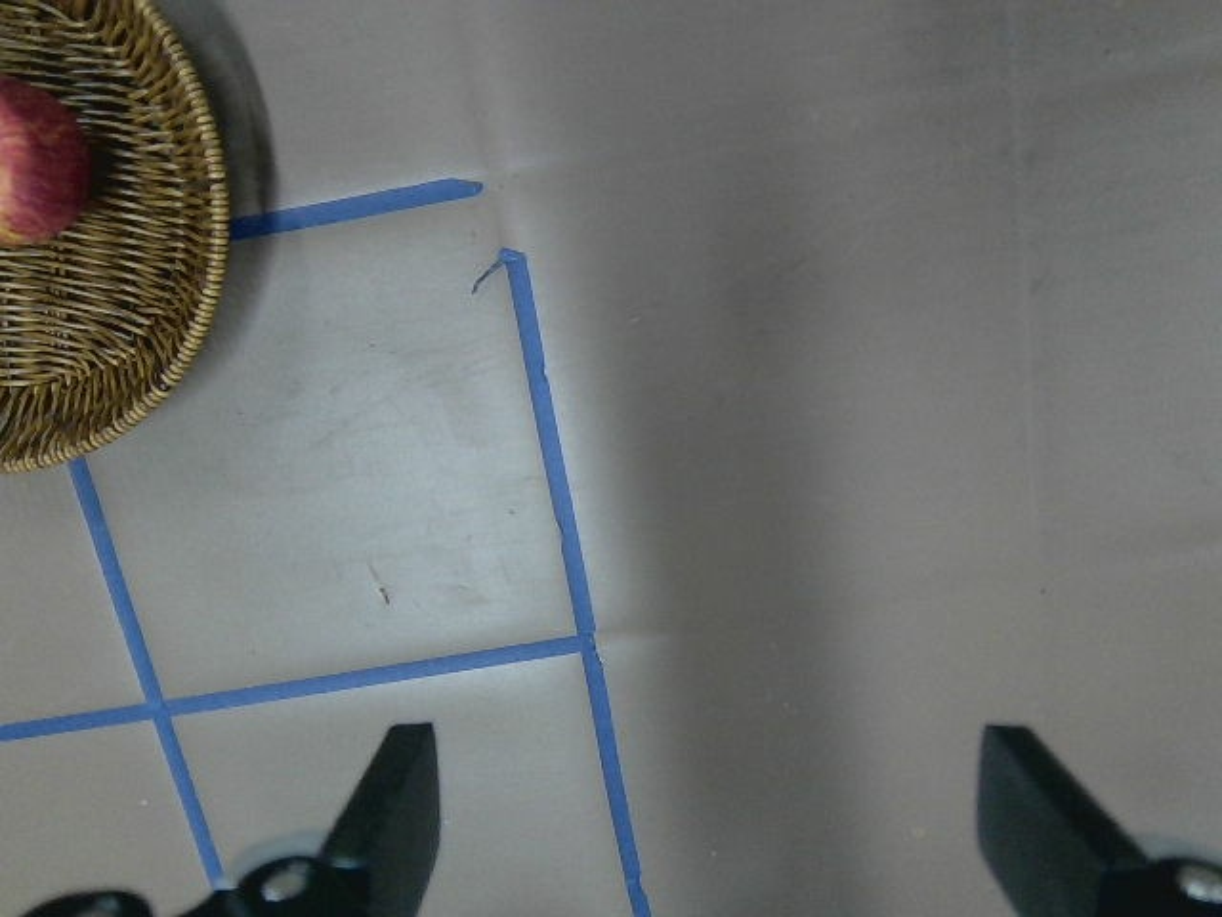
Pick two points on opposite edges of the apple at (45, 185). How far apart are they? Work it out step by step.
Physical size ≈ 5.9 cm
Edge pixels: (45, 92), (45, 239)
Apparent size = 239 - 92 = 147 px
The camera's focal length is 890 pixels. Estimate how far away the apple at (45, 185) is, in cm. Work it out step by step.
Depth = focal length × physical size / apparent size = 890 × 5.9 / 147 = 35.7 cm
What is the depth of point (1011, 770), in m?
0.12
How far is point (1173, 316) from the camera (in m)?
0.43
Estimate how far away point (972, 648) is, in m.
0.48
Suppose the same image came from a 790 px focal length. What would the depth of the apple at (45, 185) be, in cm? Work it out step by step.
Depth = focal length × physical size / apparent size = 790 × 5.9 / 147 = 31.7 cm
